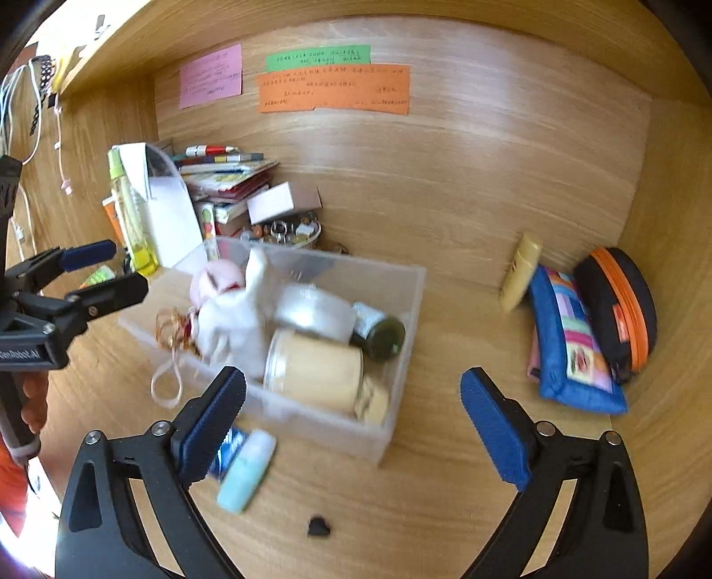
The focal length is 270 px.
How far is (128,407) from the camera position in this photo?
19.5 cm

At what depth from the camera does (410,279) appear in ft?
0.839

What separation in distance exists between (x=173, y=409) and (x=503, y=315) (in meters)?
0.390

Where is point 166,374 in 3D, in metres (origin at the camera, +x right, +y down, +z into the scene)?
(-0.196, 0.083, 0.235)

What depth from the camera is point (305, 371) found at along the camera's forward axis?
181mm

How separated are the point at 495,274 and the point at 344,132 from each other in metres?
0.278

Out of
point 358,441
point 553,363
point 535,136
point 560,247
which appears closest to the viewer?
point 358,441

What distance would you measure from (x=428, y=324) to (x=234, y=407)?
253mm

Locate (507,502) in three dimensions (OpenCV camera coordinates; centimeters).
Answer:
(12.5, 16.5, 14.7)

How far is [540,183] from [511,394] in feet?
0.800

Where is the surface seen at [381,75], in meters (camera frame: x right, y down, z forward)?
(0.034, -0.256, 0.243)

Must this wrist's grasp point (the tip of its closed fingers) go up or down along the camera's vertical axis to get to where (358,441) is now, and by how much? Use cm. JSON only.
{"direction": "down", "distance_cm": 5.2}

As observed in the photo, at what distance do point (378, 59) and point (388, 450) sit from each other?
39.8 cm

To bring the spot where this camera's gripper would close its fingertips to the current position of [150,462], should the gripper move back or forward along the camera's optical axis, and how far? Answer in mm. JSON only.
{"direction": "back", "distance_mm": 83}

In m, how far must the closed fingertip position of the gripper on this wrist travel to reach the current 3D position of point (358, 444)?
0.064

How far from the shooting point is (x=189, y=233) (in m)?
0.322

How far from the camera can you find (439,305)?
33.0 centimetres

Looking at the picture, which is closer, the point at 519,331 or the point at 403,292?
the point at 403,292

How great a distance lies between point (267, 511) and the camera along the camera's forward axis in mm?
149

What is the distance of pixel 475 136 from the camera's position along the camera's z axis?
0.255 meters

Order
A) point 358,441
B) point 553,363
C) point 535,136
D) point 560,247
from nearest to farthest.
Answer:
1. point 358,441
2. point 553,363
3. point 535,136
4. point 560,247

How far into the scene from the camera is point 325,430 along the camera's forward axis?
156 mm

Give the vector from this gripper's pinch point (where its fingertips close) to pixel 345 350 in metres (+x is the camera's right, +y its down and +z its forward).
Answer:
(-0.006, 0.004, 0.072)

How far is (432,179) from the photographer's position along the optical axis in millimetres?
306

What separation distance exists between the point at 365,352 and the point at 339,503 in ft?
0.407

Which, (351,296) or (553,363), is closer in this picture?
(553,363)

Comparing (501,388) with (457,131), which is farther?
(457,131)
